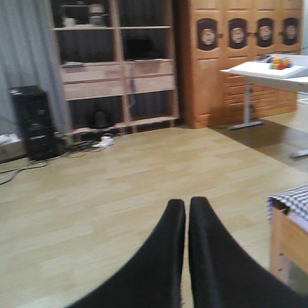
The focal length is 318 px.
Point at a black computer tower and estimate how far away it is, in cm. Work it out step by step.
Location: (34, 122)
Edges: (25, 86), (45, 159)
Size in pixels = √((45 - 25)² + (159 - 86)²) = 76 px
Real size ≈ 72.6 cm
Depth = focal length · real size / size in pixels = 318 · 72.6 / 76 = 303.8 cm
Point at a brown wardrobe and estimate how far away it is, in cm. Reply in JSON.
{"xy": [246, 52], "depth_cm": 377.4}
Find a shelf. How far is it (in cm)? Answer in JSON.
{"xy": [118, 63], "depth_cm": 331.2}
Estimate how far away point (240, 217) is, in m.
1.893
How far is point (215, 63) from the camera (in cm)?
361.5
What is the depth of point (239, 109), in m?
3.961
